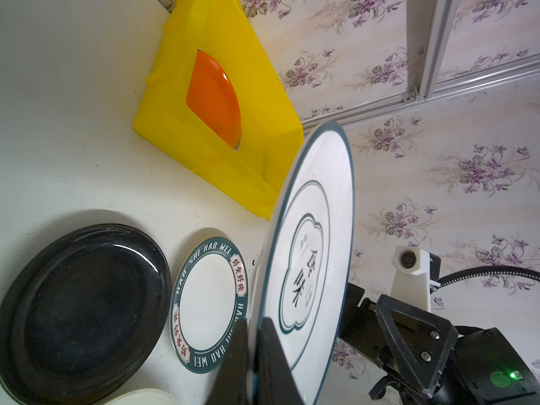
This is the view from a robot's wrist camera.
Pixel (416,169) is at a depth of 65.9 centimeters.
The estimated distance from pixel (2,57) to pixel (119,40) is 12.5 centimeters.
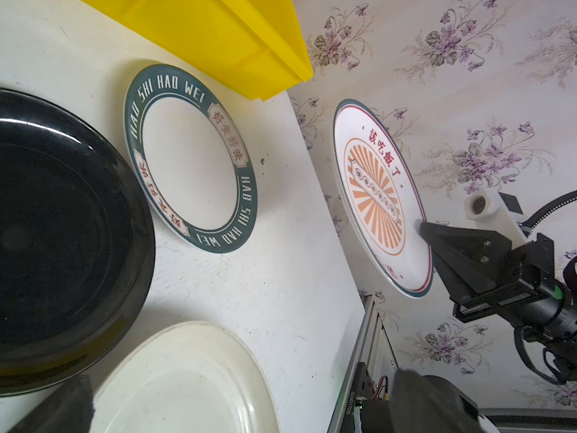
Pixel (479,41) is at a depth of 60.9 centimeters.
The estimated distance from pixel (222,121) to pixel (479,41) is 52.5 centimeters.
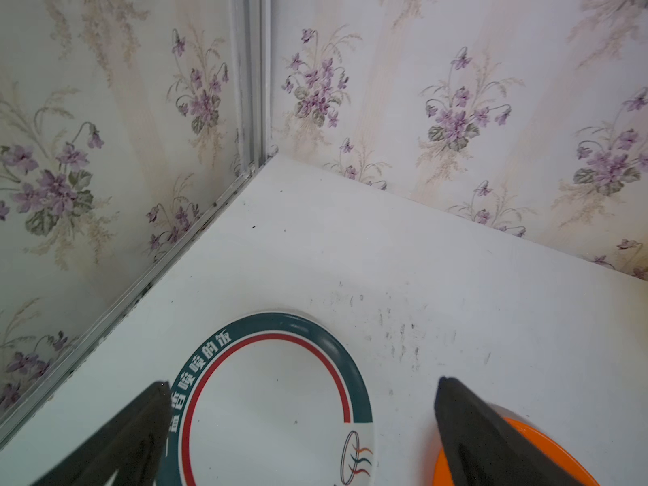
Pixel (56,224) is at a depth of 24.2 centimeters.
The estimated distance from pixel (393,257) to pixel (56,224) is 38.1 centimeters.
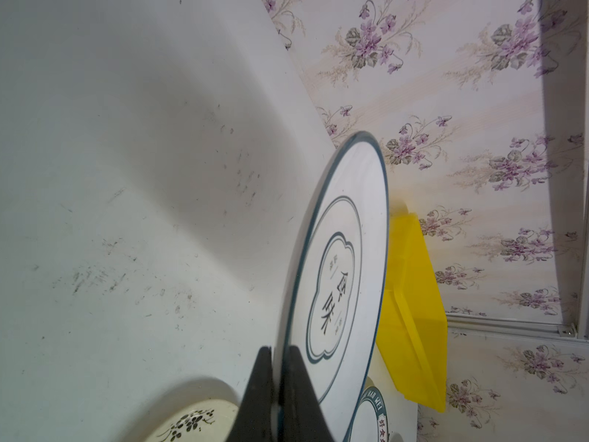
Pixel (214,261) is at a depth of 26.6 centimeters.
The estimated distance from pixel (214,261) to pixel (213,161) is 10.7 centimeters.
